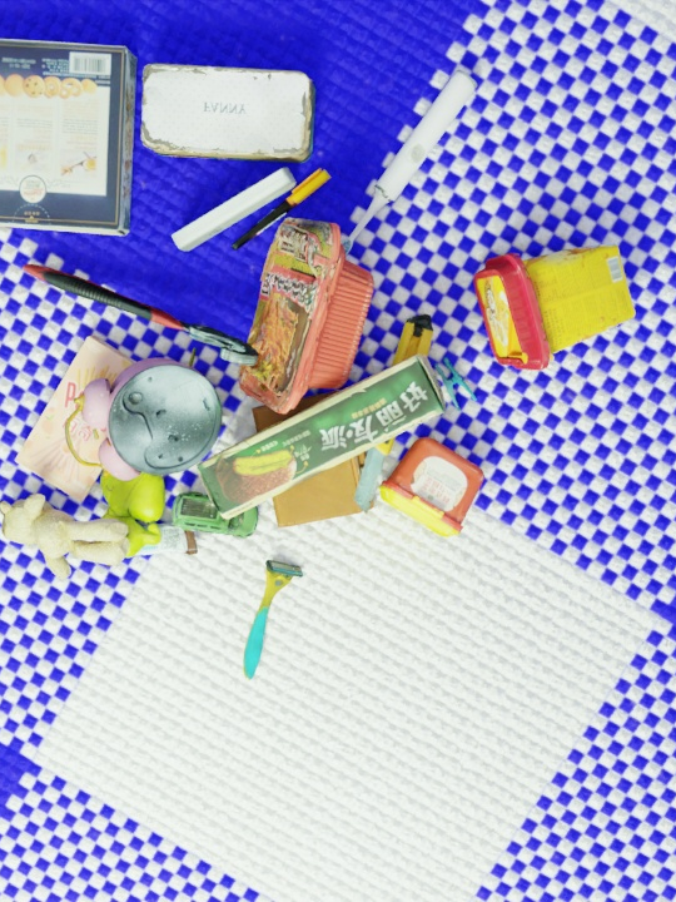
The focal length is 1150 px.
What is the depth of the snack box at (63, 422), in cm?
120.9
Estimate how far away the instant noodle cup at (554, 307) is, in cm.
113.4
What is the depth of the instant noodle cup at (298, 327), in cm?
113.0
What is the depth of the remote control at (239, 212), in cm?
115.7
